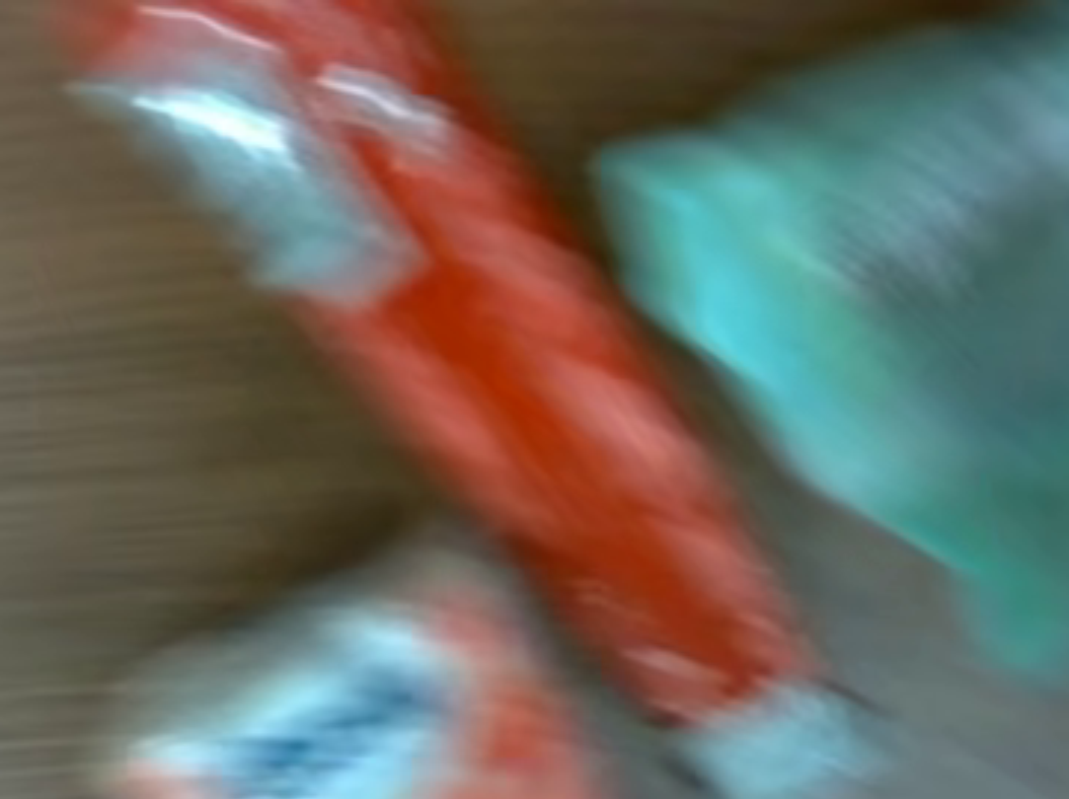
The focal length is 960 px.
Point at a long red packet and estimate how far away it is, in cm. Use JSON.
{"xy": [297, 93], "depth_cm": 11.6}
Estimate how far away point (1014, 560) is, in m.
0.121
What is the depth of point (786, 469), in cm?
14.6
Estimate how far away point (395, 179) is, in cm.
12.0
